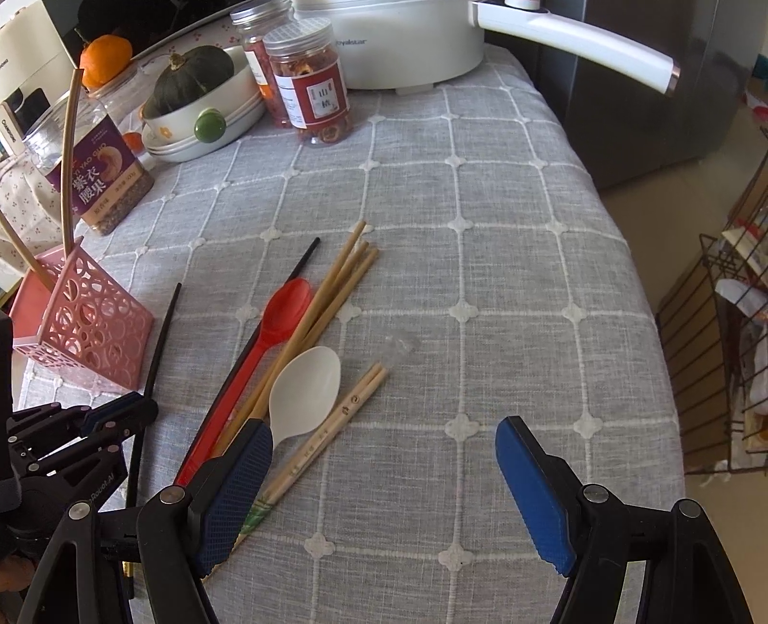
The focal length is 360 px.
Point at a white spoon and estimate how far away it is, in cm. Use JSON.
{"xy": [305, 390], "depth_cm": 19.5}
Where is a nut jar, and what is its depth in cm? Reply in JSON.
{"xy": [302, 53], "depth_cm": 21.6}
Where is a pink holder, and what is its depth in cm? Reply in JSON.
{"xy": [86, 330], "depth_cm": 16.9}
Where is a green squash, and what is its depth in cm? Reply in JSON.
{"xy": [193, 74], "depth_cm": 26.2}
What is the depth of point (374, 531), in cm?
16.2
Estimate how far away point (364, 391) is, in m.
0.19
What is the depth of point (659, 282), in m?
0.53
